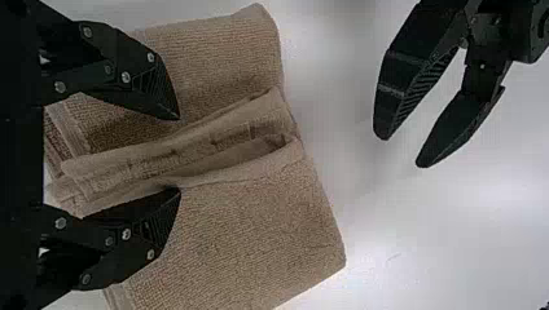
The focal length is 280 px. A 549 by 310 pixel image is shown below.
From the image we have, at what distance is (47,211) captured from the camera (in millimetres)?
101

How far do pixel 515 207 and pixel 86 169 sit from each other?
1.786 feet

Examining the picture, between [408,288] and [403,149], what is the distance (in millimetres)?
171

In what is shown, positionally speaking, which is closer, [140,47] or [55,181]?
[140,47]

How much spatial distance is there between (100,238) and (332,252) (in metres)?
0.179

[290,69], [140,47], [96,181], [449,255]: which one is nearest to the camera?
[140,47]

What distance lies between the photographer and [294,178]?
23.1 cm

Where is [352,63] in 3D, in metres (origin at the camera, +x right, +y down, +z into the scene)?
(0.076, -0.092, 0.288)

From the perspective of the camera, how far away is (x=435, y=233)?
353 mm

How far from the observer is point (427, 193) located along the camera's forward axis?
343 millimetres

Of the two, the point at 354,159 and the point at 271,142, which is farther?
the point at 354,159

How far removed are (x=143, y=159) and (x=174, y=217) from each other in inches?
1.96

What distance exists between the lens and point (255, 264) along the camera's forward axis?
0.722 ft

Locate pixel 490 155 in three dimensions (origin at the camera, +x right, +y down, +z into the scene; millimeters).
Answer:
(295, 3, 389)

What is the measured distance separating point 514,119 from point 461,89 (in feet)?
0.768

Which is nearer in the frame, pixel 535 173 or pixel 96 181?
pixel 96 181

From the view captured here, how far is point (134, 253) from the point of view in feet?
0.460

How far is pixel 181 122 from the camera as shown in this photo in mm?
214

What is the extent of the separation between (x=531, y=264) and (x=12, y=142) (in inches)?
24.86

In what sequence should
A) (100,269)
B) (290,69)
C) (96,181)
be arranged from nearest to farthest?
(100,269) → (96,181) → (290,69)

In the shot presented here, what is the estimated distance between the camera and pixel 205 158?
212 mm

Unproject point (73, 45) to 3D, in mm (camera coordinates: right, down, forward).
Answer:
(-93, -49, 126)

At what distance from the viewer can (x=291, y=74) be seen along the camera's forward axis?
26.1 cm
